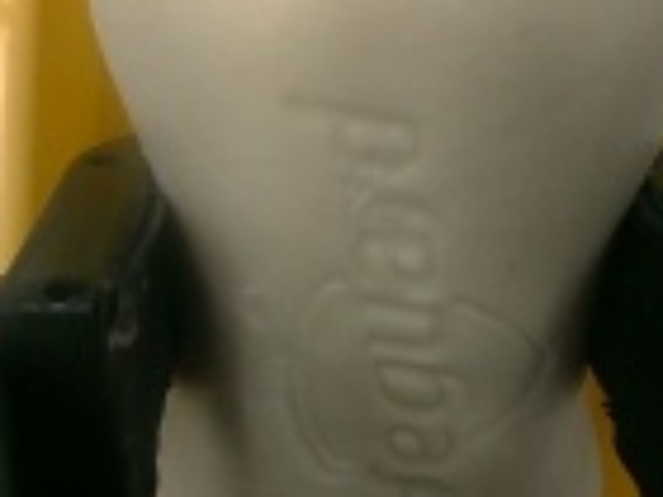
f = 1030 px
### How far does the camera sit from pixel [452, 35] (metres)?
0.069 m, roughly.

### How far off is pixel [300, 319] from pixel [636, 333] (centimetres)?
They're about 2.9 cm apart.

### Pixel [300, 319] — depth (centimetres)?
8.3 cm from the camera.

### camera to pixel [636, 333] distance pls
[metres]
Somewhere near 0.089 m.

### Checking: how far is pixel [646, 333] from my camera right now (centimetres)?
I'd estimate 8.7 cm.

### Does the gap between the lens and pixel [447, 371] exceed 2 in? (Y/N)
Y

